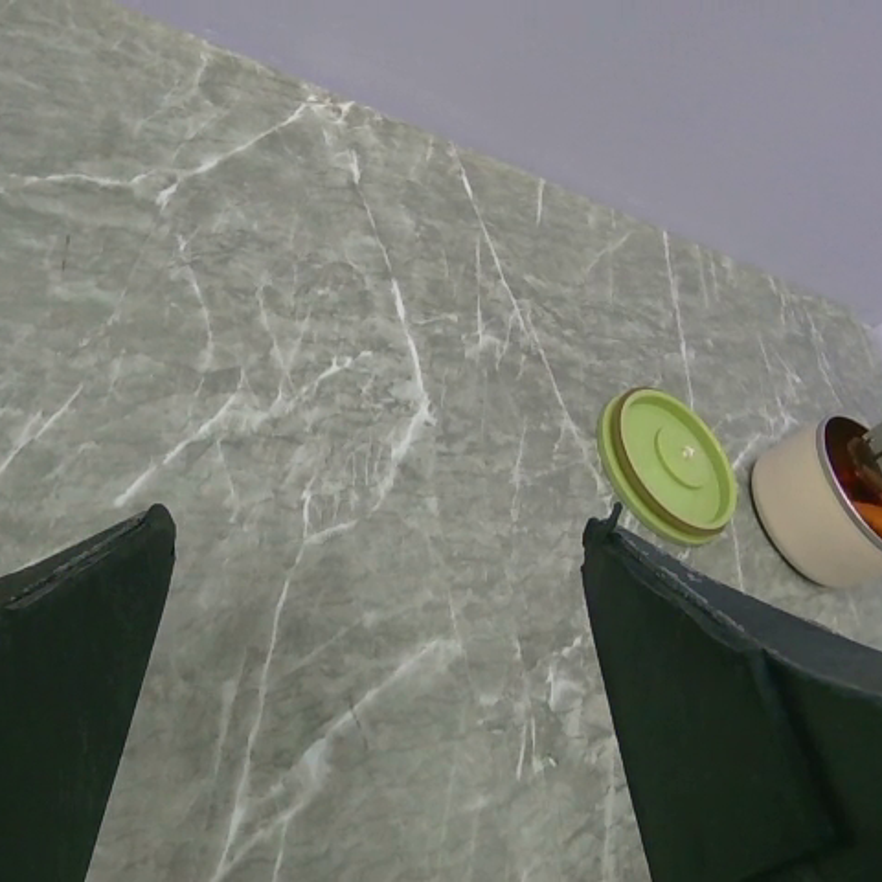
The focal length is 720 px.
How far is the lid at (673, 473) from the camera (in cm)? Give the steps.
Actual size ≈ 10.8 cm
Edge pixels: (613, 401), (720, 529)
Apparent size = √((720 − 613)² + (529 − 401)²) = 167 px
Distance = focal length × actual size ÷ apparent size = 720 × 10.8 ÷ 167 = 46.6 cm
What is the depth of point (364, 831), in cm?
28.0
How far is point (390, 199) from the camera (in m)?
0.484
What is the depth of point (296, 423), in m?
0.358
